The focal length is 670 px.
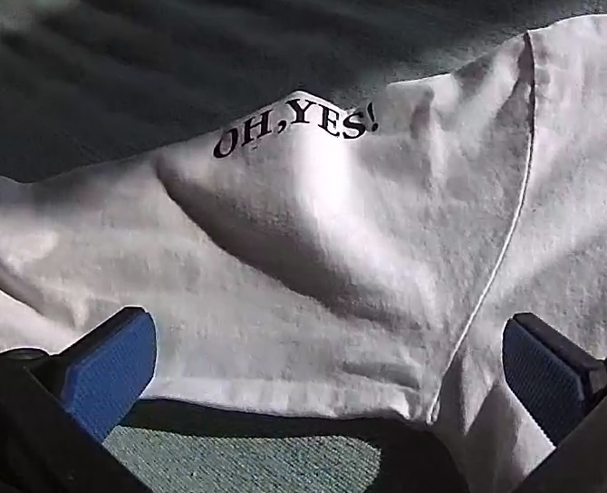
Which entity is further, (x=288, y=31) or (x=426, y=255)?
(x=288, y=31)

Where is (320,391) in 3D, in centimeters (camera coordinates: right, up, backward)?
(0.6, -5.3, -24.1)

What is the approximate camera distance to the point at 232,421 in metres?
0.259

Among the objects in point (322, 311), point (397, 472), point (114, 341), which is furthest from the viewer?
point (322, 311)

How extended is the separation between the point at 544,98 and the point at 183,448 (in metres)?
0.204

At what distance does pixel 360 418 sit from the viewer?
0.236m

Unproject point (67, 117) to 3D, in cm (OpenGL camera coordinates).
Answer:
(-14.3, 7.5, -38.4)

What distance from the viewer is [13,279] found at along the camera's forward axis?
33.6 centimetres

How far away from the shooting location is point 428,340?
0.234 metres

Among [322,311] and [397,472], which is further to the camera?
[322,311]

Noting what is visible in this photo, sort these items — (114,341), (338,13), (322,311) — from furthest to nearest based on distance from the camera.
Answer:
(338,13)
(322,311)
(114,341)

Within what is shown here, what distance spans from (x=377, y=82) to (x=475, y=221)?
0.096 metres

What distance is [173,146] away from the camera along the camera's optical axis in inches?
13.30

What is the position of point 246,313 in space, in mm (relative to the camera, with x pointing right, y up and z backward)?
(-23, -28, -277)

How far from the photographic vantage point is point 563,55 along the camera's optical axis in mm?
265

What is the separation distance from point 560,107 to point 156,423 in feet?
0.690

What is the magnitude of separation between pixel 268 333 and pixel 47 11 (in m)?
0.328

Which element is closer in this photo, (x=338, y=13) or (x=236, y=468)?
(x=236, y=468)

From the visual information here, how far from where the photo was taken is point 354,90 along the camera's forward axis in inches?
12.31

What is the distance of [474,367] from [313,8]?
0.221 metres

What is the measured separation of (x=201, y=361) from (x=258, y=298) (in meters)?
0.035

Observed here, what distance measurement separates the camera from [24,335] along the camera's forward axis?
0.316 metres

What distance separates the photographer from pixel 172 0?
0.400 m
